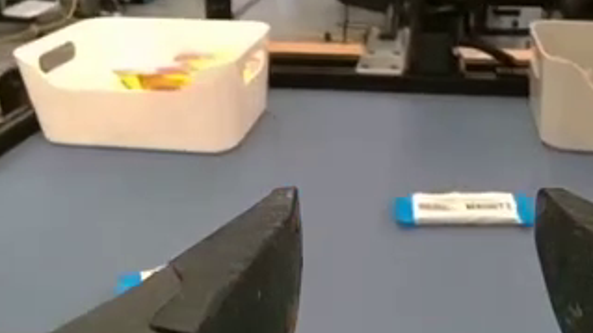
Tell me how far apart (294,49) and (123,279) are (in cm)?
44.7

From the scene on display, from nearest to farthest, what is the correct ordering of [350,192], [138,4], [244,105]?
[350,192]
[244,105]
[138,4]

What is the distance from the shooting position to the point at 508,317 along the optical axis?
317mm

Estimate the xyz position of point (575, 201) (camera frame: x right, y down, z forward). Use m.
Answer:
(0.044, 0.006, 0.092)

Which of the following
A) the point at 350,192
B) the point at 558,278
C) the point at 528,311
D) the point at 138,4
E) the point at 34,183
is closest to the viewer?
the point at 558,278

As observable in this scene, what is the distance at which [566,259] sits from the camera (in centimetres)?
9.1

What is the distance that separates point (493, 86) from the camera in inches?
23.72

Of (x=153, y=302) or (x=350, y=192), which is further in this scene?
(x=350, y=192)

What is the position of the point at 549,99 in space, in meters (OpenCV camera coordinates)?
(0.209, -0.055, 0.476)

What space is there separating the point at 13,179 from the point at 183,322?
479 millimetres

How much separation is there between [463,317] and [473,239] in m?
0.075

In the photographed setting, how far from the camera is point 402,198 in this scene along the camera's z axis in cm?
41.8

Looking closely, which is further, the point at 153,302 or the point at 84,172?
the point at 84,172

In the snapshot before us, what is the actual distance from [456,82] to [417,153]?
0.149 meters

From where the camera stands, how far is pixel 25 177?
495 millimetres

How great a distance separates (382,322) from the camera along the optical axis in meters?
0.321

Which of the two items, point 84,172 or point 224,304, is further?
point 84,172

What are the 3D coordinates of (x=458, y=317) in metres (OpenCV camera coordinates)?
(0.087, 0.080, 0.321)

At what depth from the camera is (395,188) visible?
1.472ft

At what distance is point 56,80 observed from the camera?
0.520m

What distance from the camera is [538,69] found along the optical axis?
1.661ft

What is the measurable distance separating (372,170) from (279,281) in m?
0.392

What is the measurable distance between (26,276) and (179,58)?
0.901 feet
